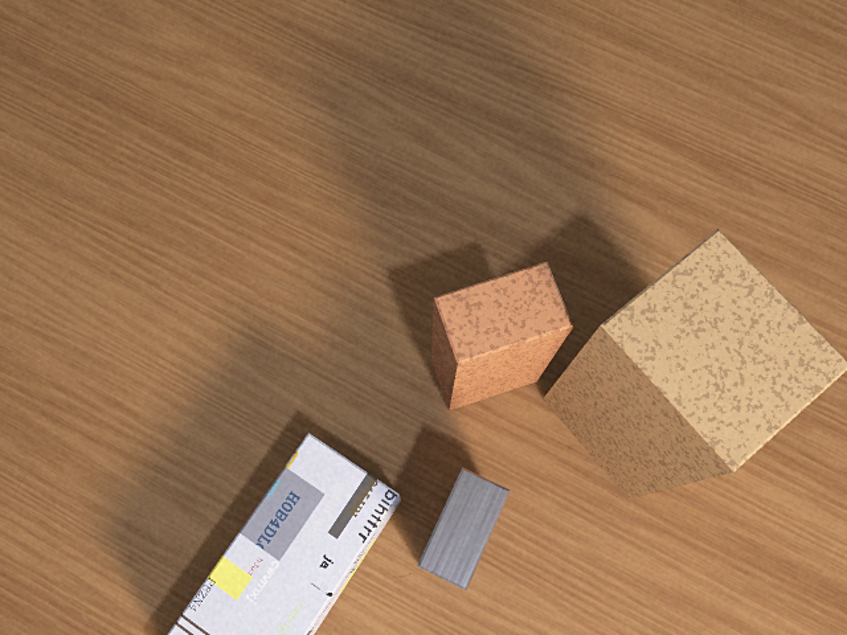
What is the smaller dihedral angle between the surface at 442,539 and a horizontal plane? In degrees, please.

approximately 0 deg

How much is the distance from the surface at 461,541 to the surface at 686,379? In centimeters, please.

approximately 9 cm

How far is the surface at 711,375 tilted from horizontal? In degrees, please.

approximately 0 deg

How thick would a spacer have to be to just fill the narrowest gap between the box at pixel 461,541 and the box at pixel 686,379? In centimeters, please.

approximately 4 cm

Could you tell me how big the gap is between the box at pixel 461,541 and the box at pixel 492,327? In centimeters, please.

approximately 3 cm

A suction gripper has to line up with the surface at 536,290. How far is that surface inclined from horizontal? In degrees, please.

approximately 0 deg

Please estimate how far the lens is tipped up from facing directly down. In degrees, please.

approximately 16 deg

